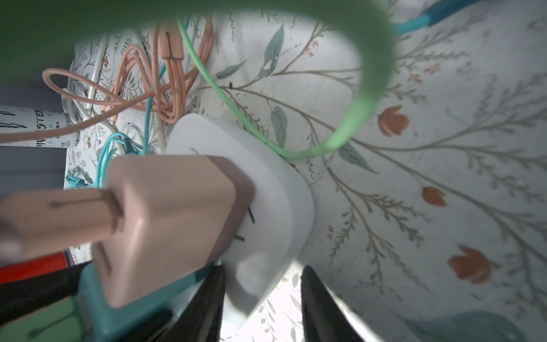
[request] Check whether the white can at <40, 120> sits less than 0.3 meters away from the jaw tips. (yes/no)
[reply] No
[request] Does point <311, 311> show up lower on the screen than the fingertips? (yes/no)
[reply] Yes
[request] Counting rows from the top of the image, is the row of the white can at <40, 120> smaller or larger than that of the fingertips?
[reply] Smaller
